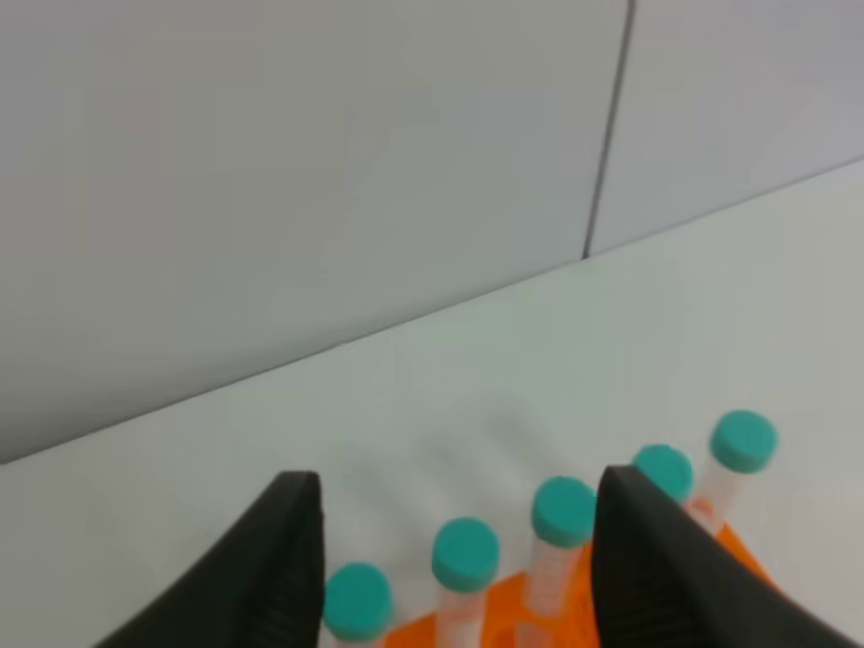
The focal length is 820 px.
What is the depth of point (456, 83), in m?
0.38
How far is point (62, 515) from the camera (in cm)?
38.1
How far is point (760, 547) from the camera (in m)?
0.38
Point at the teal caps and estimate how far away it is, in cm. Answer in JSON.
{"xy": [466, 554], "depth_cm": 24.2}
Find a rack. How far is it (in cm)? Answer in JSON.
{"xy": [506, 614], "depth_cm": 30.0}
